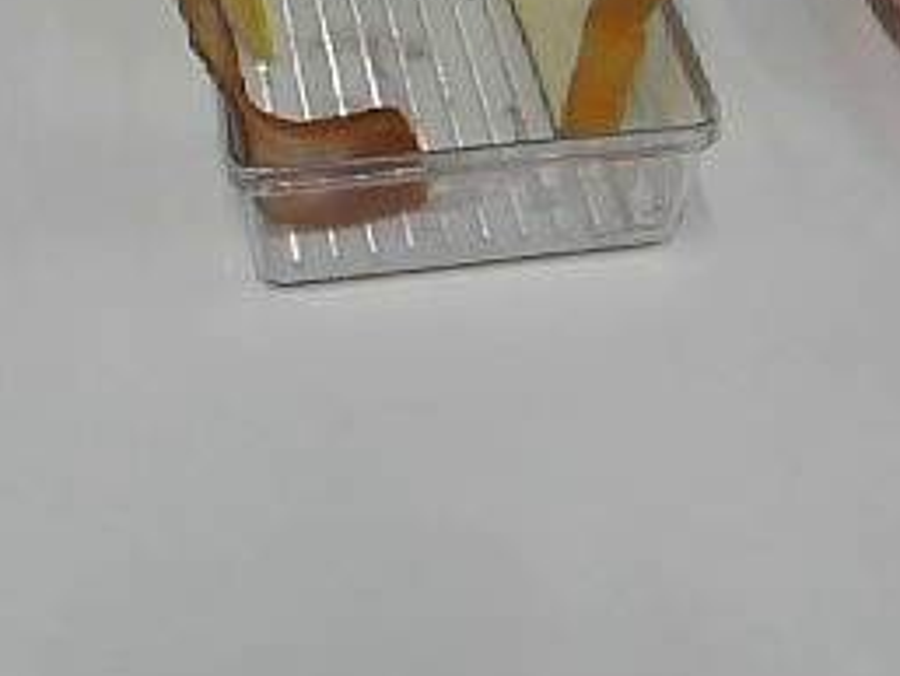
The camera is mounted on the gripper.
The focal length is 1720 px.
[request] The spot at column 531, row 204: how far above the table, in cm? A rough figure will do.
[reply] 2
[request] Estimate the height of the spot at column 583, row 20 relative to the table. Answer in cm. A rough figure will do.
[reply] 4
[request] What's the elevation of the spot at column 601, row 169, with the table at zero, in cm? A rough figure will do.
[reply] 3
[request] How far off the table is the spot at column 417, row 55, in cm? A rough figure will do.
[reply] 0
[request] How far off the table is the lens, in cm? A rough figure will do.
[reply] 36
